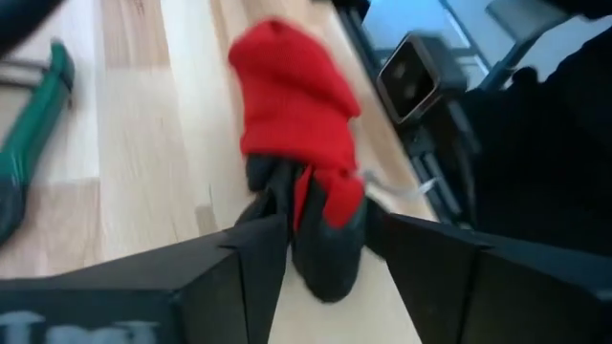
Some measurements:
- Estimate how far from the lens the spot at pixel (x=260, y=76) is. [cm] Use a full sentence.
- The camera is separated from the spot at pixel (x=260, y=76) by 14.2 cm.
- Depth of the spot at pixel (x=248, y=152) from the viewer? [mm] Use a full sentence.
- The depth of the spot at pixel (x=248, y=152) is 145 mm.
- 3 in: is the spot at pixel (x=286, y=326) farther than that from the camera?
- Yes.
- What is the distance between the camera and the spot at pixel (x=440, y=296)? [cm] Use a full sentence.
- Seen from the camera, the spot at pixel (x=440, y=296) lies at a depth of 6.8 cm.
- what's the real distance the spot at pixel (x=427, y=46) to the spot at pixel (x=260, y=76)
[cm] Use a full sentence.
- The 3D distance between the spot at pixel (x=427, y=46) and the spot at pixel (x=260, y=76) comes to 11.0 cm.
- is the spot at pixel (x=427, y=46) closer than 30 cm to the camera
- Yes.
